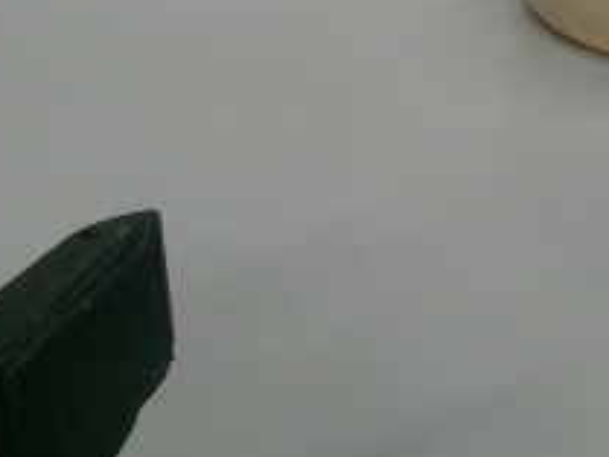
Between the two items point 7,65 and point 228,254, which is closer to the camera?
point 228,254

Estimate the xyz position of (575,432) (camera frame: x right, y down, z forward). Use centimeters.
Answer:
(6.4, 4.8, 14.4)

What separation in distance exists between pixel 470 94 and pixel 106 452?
200 millimetres

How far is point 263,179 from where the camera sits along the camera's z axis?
208 mm

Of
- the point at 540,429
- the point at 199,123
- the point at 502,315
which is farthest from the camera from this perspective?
the point at 199,123

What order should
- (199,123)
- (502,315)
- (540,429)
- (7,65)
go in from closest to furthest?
(540,429) < (502,315) < (199,123) < (7,65)

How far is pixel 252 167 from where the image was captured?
212mm

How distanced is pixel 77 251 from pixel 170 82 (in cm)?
17.5

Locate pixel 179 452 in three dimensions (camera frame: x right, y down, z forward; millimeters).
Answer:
(-27, 49, 146)

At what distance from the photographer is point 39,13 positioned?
284 mm

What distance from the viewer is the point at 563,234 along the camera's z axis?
7.42 inches

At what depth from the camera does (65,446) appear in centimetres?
7.2

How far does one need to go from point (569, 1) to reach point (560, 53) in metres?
0.02

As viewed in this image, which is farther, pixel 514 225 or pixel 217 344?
pixel 514 225

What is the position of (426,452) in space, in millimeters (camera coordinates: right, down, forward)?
(28, 51, 143)

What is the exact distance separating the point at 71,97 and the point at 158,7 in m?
0.07

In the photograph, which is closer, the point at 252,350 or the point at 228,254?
the point at 252,350

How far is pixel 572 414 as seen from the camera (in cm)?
14.7

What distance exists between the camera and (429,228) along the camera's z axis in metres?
0.19

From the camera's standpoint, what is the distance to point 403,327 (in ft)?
0.55

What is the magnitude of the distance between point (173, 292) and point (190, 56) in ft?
0.39

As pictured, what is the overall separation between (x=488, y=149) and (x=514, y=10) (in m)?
0.12

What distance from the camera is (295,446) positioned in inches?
5.72
